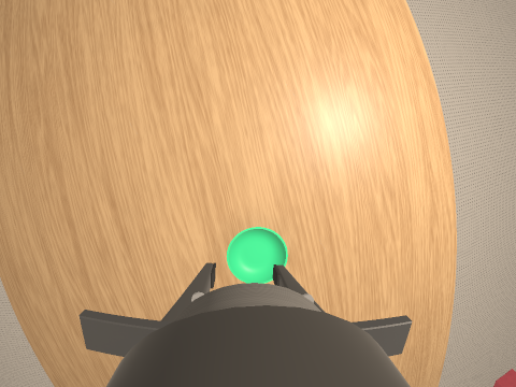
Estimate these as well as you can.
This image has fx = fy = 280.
[request] Looking through the gripper camera, what's the vertical distance between the gripper's aim line and point (68, 153)?
[reply] up by 3.5 inches
[request] 30 inches forward along the gripper axis — would that still leave it short of point (68, 153)? Return a boolean.
[reply] false
[request] Exercise: find the lateral displacement from the fingertips to the bowl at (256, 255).
[reply] right by 1.1 inches
[request] What side-to-side motion aligns the claw with point (346, 210)?
[reply] right by 7.0 inches
[request] Say how far the tool tip is from point (87, 212).
[reply] approximately 15.3 inches
[request] how far ahead along the gripper direction is the bowl
[reply] approximately 10.9 inches
[request] Measure the sideways offset of point (68, 153) from the jaws.
[reply] left by 12.0 inches
